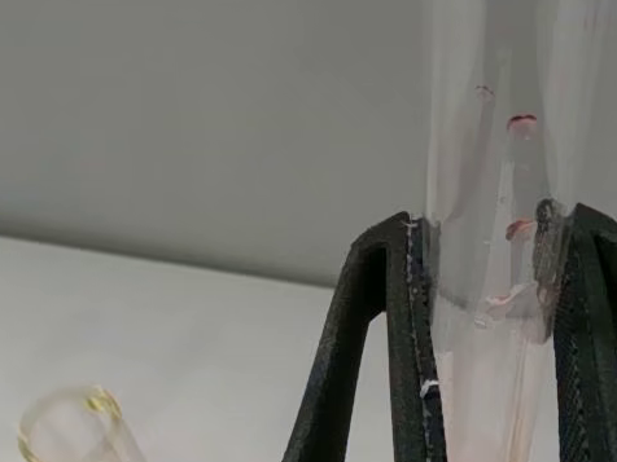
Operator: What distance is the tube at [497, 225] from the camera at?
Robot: approximately 11.2 centimetres
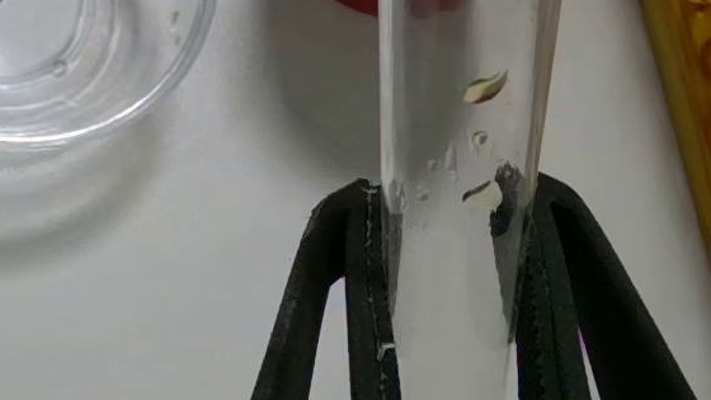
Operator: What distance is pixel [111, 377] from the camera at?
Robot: approximately 21.7 centimetres
